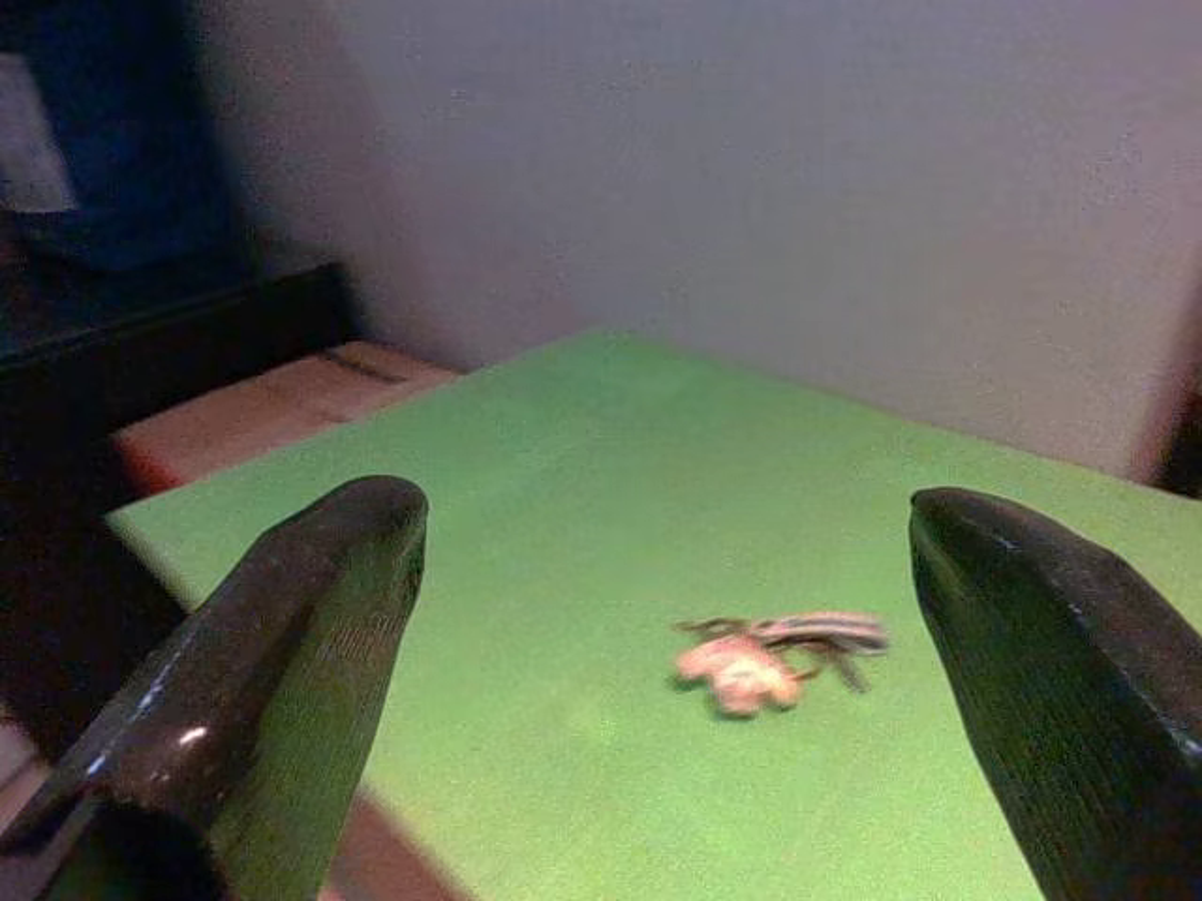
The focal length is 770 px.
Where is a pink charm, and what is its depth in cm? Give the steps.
Location: (744, 674)
Edges: (701, 645), (779, 707)
Size in pixels = sqrt((779 - 701)^2 + (707 - 645)^2) = 100 px
Physical size ≈ 4.2 cm
Distance = focal length * physical size / size in pixels = 770 * 4.2 / 100 = 32.3 cm
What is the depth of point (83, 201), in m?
0.883
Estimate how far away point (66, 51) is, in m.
0.828
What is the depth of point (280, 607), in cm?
6.7
